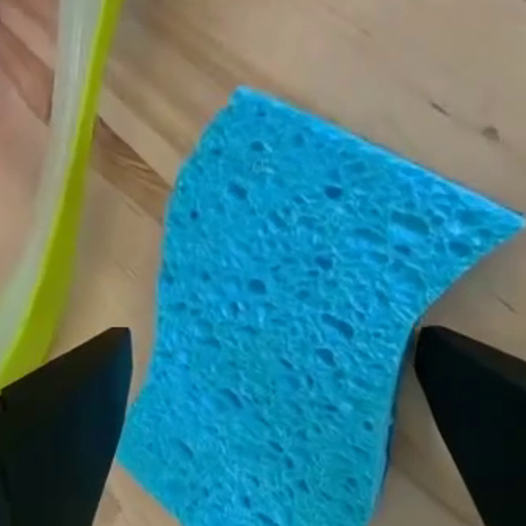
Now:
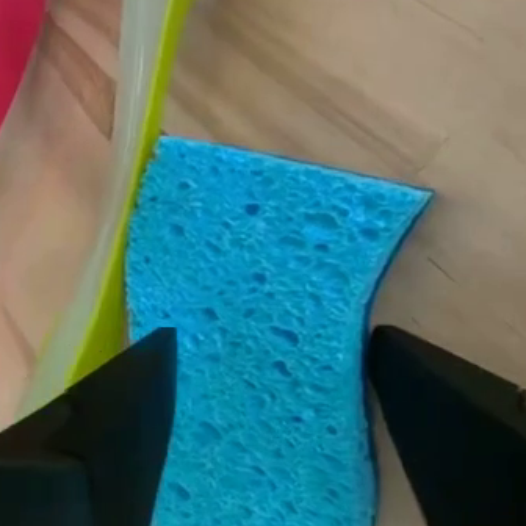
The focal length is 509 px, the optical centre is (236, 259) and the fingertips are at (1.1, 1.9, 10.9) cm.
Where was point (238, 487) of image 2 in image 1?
[250, 458]
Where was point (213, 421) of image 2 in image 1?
[237, 391]
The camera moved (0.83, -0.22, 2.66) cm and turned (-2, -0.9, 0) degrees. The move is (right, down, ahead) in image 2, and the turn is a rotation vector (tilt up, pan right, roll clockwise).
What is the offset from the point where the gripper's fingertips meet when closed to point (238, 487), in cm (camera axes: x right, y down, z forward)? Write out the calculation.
In image 1: (250, 458)
Lens distortion: small
With the camera's turn undone = (250, 458) rotated by (2, 0.9, 0) degrees = (258, 438)
Parallax in y = 438 - 487 = -49 px
Pixels from centre = 438 - 259 = 179 px
Depth = (focal length · move down - pixels from centre · move ahead) / parallax = (509 · (-0.22) - 179 · 2.66) / (-49) = (-111.98 - 476.14) / (-49) = -588.12 / (-49) = 12.0 cm
Right of the camera = (x - centre x) · depth / focal length = (238 - 236) · 12.0 / 509 = 0.0 cm
Down from the camera = (y - centre y) · depth / focal length = (487 - 259) · 12.0 / 509 = 5.4 cm
Offset = (right, down, depth) - fingertips = (0.0, 5.4, 12.0) - (1.1, 1.9, 10.9) = (-1.1, 3.5, 1.1) cm
If I closed now, would that point be between the fingertips? no
